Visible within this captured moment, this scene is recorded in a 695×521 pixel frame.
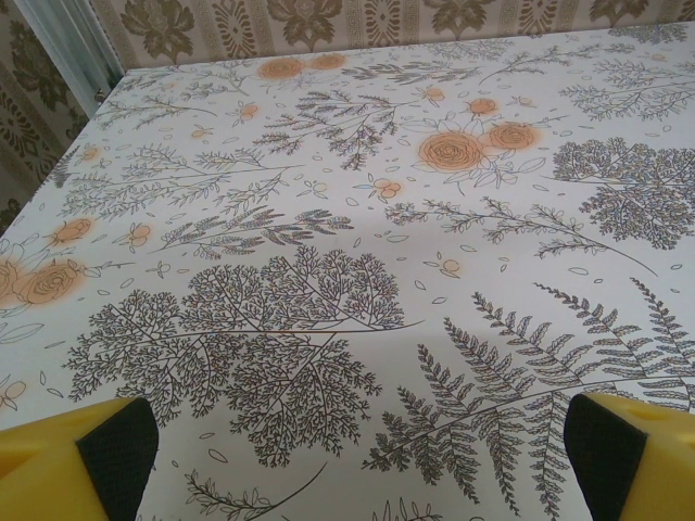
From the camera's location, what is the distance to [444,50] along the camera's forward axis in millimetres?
353

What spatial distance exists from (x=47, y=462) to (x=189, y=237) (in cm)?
18.6

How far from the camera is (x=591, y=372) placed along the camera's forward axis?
0.167 meters

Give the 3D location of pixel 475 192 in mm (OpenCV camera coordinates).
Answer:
(70, -39, 239)

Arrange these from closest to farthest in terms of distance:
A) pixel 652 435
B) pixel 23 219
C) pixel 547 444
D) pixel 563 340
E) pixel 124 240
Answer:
pixel 652 435 < pixel 547 444 < pixel 563 340 < pixel 124 240 < pixel 23 219

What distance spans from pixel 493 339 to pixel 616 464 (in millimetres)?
105

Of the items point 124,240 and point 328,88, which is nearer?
point 124,240

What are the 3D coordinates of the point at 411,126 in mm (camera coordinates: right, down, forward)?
(41, -91, 287)

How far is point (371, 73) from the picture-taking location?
13.39 inches

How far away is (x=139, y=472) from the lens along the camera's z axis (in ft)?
0.290

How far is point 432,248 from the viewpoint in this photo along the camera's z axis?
216mm

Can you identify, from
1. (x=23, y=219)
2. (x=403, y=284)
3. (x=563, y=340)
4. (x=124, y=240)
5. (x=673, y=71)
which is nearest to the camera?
(x=563, y=340)

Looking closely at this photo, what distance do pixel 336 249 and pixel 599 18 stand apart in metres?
0.354

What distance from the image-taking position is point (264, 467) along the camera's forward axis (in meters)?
0.156

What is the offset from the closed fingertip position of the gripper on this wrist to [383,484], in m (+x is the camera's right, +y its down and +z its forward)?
(0.010, 0.044, 0.055)

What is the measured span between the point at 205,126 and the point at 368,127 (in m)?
0.122

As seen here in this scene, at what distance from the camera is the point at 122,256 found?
0.234m

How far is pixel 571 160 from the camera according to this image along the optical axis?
0.817ft

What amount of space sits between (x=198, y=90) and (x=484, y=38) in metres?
0.265

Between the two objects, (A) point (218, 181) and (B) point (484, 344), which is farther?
(A) point (218, 181)

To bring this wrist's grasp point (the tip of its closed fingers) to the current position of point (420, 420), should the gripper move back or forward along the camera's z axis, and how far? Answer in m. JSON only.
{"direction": "forward", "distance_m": 0.067}

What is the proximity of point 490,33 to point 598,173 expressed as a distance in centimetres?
22.1

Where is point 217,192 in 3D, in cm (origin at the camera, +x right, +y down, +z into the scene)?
(-8.3, -4.2, 26.2)

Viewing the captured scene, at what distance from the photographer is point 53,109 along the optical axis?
0.384 metres

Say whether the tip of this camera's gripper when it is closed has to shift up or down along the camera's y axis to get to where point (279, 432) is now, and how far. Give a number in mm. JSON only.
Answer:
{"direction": "down", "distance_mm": 32}

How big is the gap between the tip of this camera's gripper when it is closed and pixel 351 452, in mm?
72

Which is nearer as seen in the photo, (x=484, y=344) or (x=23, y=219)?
(x=484, y=344)
